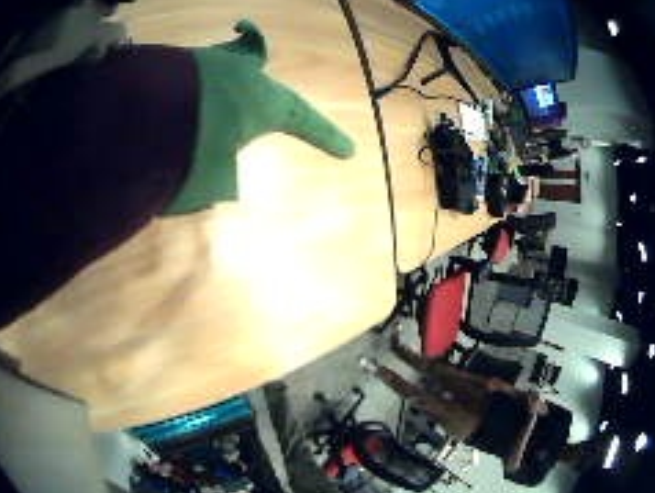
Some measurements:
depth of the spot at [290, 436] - 71.0 cm
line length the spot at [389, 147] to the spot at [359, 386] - 168.9 cm
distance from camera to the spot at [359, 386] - 143.2 cm
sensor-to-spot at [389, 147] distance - 34.9 cm
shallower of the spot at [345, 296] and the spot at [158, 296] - The spot at [158, 296]
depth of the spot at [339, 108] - 23.6 cm
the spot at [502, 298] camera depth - 294.6 cm
